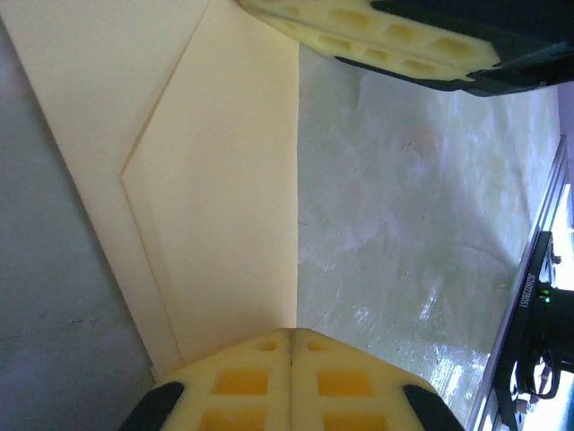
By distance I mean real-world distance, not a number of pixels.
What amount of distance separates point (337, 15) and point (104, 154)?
0.055 meters

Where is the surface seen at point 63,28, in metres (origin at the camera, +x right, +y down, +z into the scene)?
(-0.039, -0.032, 0.061)

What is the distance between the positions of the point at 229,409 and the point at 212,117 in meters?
0.061

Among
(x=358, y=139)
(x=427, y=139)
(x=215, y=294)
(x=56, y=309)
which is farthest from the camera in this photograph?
(x=427, y=139)

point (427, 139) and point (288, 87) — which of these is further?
point (427, 139)

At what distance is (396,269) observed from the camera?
14.8 cm

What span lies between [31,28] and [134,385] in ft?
0.221

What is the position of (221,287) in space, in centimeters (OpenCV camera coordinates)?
(-1.6, 1.8, 8.5)

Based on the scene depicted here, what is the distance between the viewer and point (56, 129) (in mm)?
60

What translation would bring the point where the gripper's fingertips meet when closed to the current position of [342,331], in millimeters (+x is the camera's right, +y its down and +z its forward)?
(18, 10, 26)

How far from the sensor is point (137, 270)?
71 millimetres

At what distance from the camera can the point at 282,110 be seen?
0.099 meters

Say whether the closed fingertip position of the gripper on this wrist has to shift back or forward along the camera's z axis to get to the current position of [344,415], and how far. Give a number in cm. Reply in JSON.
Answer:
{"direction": "back", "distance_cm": 3.7}

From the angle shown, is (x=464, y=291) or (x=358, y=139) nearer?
(x=358, y=139)

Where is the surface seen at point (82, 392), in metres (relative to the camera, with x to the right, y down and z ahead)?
(-0.037, 0.033, 0.064)

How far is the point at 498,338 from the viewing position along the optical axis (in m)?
0.265

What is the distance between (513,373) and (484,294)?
0.079m

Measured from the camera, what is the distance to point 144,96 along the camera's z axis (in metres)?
0.071

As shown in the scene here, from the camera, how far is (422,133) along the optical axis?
0.163 metres

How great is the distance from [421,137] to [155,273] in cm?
13.5

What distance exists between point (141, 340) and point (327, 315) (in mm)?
62

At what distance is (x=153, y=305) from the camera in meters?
0.073

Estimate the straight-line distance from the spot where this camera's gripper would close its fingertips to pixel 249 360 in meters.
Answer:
0.024

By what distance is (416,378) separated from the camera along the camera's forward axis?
6.7 centimetres

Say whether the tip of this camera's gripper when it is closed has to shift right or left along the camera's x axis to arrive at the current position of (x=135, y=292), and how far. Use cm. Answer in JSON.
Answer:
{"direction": "left", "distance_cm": 3.2}

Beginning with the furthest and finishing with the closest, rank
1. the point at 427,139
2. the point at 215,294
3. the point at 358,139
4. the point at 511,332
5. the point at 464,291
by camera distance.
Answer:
the point at 511,332 > the point at 464,291 > the point at 427,139 > the point at 358,139 > the point at 215,294

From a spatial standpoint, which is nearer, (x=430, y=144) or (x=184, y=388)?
(x=184, y=388)
